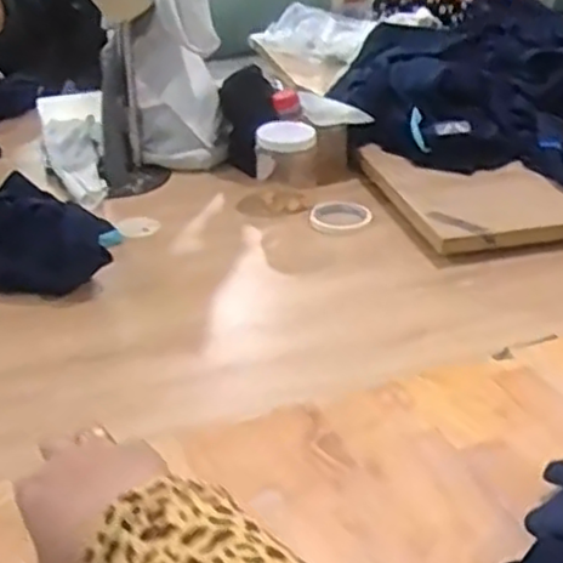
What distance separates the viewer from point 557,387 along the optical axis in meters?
0.898

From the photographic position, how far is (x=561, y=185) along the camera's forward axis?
1.301 m

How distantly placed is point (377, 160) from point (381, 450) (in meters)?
0.686

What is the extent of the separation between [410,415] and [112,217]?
0.656 m

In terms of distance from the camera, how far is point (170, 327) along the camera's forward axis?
1.031 meters

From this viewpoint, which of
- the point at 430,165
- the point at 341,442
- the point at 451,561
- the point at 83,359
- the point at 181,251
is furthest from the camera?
the point at 430,165

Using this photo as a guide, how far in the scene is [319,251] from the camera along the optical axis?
1.206 meters

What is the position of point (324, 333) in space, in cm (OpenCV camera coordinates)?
(5.4, 6.4, 103.4)

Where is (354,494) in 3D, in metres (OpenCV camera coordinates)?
(0.068, 0.194, 0.767)

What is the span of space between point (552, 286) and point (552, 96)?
62.5cm

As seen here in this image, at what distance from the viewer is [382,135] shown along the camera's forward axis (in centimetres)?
139.6

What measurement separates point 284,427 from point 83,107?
1114 mm

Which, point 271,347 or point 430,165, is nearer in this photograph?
point 271,347

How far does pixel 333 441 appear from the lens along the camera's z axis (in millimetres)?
834

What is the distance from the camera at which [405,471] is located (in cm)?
79.5

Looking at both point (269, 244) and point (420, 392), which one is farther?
point (269, 244)

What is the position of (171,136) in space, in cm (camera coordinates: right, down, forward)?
(-18.9, -25.0, 142.5)

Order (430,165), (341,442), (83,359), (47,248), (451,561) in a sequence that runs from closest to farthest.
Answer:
(451,561) < (341,442) < (83,359) < (47,248) < (430,165)

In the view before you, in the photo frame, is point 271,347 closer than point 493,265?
Yes

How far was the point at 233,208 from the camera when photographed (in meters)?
1.309

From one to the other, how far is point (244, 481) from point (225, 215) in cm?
59.3

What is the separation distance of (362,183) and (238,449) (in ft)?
2.307

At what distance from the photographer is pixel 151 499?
1.202ft
